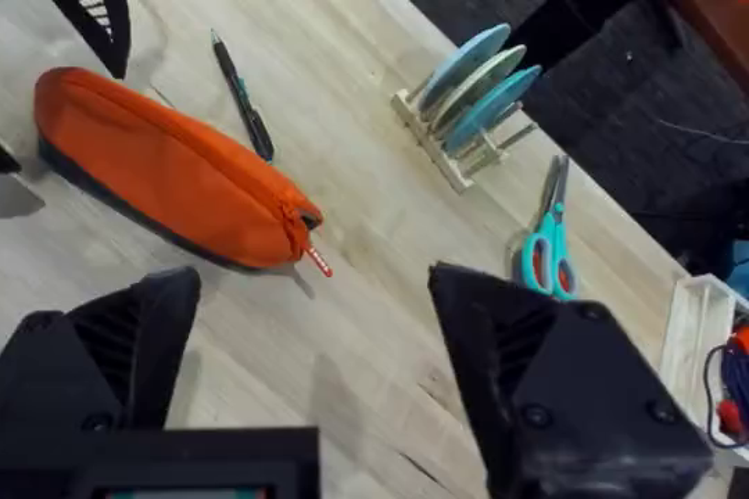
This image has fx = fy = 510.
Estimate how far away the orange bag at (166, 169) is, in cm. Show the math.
Real size ~ 23.5 cm
Endpoints: (35, 98), (316, 252)
Size in pixels = sqrt((316 - 35)**2 + (252 - 98)**2) = 320 px
Distance from the camera = focal length * real size / size in pixels = 510 * 23.5 / 320 = 37.5 cm
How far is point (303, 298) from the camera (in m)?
0.456
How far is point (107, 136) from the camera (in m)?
0.365
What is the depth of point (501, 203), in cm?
56.8
